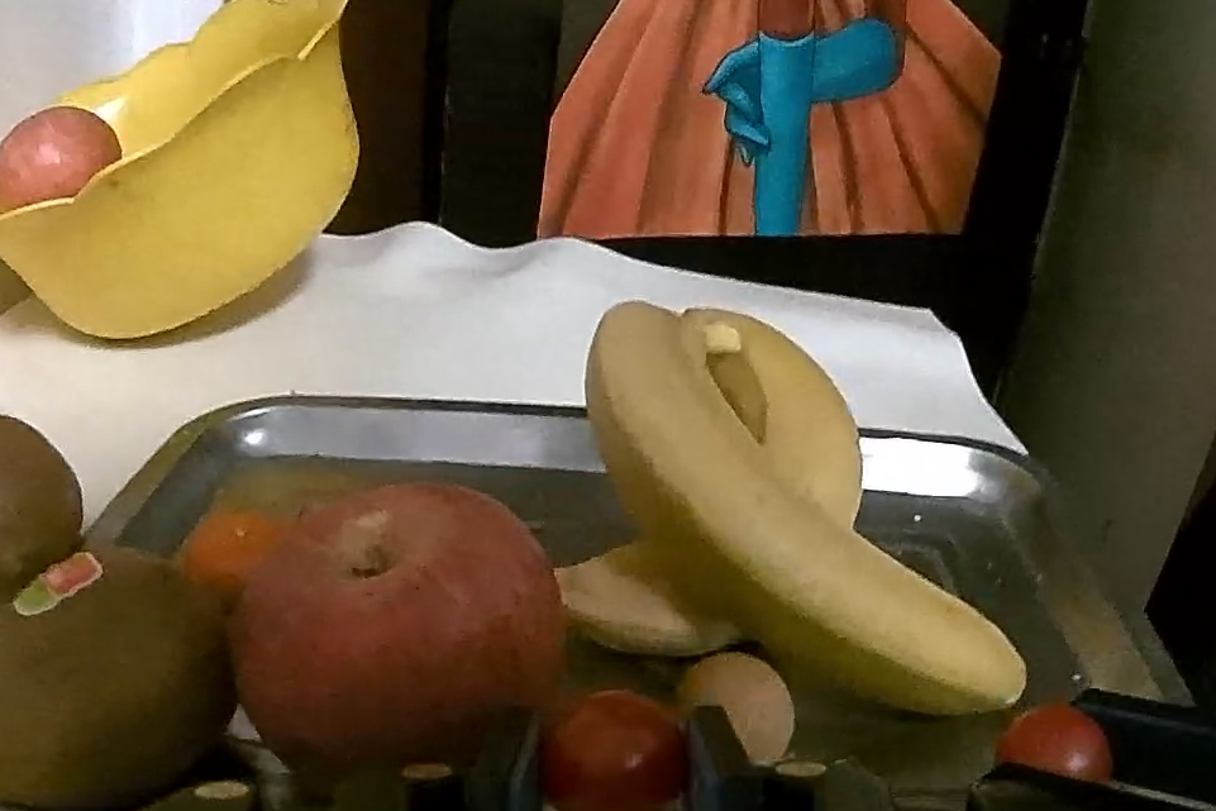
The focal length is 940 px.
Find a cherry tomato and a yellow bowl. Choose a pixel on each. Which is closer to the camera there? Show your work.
Cherry tomato: pixel (614, 753), depth ~ 14.7 cm
Yellow bowl: pixel (234, 124), depth ~ 30.7 cm
Comparison: 14.7 < 30.7
Answer: cherry tomato
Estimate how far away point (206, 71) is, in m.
0.431
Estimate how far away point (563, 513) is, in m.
0.292
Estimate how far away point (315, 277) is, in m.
0.468
